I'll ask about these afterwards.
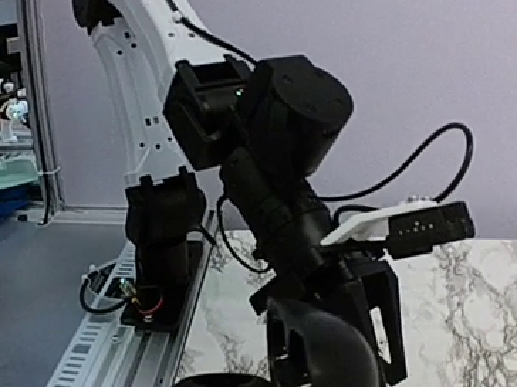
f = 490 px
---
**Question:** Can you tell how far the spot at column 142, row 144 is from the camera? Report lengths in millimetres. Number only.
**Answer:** 527

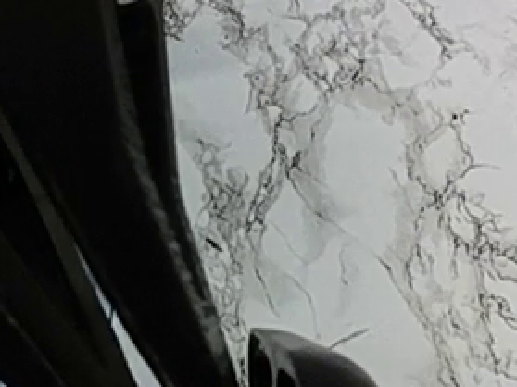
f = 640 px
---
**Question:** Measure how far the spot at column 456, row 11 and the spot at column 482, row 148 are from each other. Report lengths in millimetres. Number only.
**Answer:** 167

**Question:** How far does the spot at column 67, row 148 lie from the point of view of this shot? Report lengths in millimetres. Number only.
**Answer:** 60

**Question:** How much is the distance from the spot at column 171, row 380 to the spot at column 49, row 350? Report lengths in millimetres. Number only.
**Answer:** 14

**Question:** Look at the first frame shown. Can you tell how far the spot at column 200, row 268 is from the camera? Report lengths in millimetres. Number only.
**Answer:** 649

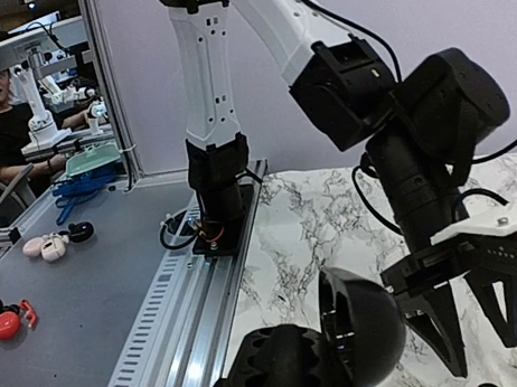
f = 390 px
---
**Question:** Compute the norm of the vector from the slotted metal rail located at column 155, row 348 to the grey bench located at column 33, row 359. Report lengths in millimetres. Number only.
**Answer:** 176

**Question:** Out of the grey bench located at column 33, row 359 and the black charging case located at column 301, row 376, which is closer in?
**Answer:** black charging case

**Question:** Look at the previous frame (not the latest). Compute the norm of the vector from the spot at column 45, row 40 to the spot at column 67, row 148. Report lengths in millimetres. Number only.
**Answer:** 11

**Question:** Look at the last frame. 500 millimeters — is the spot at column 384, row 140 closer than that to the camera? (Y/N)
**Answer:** Y

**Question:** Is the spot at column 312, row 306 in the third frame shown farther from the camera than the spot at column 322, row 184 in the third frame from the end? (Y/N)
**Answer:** N

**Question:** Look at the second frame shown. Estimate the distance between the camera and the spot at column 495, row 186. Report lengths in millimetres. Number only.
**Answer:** 368

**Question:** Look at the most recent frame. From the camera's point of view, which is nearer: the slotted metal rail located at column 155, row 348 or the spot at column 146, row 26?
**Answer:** slotted metal rail located at column 155, row 348

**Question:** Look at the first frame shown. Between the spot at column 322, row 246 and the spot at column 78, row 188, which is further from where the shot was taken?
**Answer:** spot at column 78, row 188

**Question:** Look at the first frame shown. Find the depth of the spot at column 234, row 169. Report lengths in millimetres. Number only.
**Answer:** 364

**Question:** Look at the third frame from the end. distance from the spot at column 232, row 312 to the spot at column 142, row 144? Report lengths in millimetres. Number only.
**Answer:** 222

